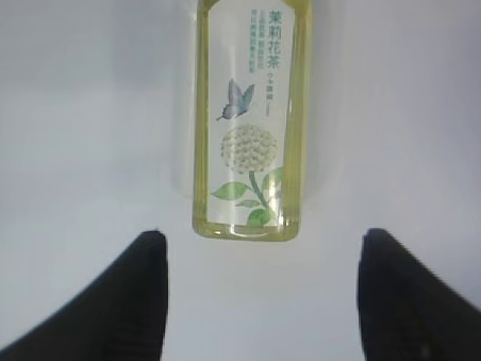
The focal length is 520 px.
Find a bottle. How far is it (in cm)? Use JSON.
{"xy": [255, 4], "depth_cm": 25.8}
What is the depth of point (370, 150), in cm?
32.7
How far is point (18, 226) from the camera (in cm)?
33.8
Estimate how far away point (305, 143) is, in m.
0.328
